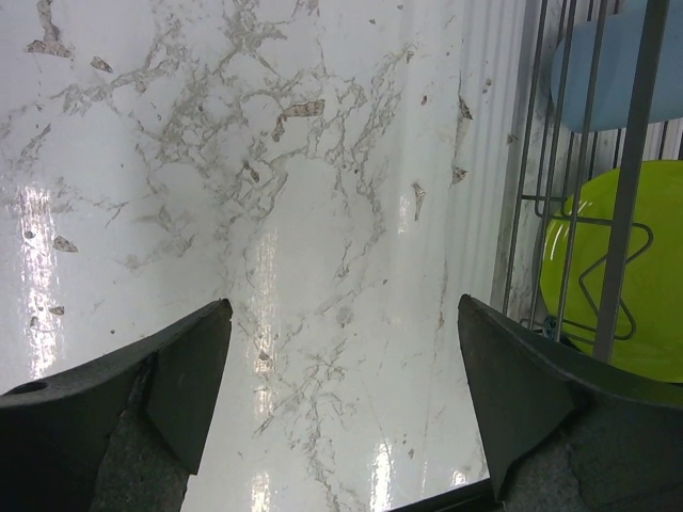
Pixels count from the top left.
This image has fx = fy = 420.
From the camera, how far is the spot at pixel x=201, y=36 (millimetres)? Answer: Estimated at 218 millimetres.
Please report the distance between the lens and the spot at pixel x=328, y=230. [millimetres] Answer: Estimated at 268 millimetres.
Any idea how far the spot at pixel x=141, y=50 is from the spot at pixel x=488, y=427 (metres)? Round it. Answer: The distance is about 0.23 metres.
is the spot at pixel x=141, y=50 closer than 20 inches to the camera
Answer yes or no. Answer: Yes
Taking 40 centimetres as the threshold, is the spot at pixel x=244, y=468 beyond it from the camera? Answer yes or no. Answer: No
